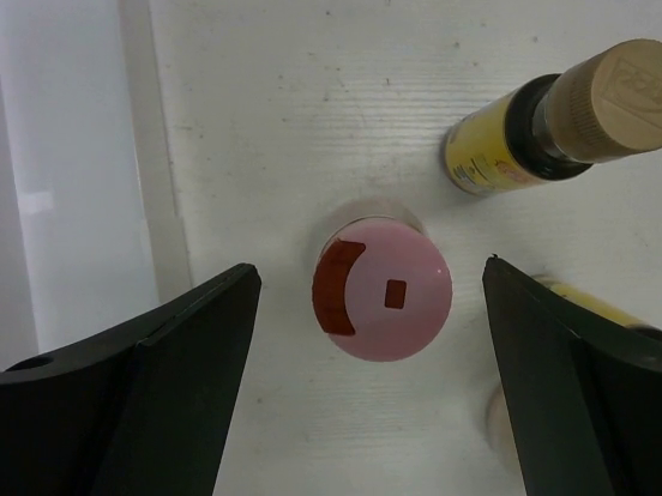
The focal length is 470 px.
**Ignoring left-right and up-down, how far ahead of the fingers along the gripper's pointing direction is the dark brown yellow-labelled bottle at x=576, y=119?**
The forward offset of the dark brown yellow-labelled bottle at x=576, y=119 from the gripper's fingertips along the gripper's axis is 1.5 centimetres.

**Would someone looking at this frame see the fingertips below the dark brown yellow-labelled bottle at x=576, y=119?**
Yes.

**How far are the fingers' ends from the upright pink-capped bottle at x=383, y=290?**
Right now, the upright pink-capped bottle at x=383, y=290 is 0.9 centimetres from the gripper tips.

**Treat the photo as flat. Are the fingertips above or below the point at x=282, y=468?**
In the photo, the fingertips are above the point at x=282, y=468.

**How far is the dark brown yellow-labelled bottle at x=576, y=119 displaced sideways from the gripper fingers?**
I need to move sideways to line up with the dark brown yellow-labelled bottle at x=576, y=119, and the move is 5.4 centimetres to the right.

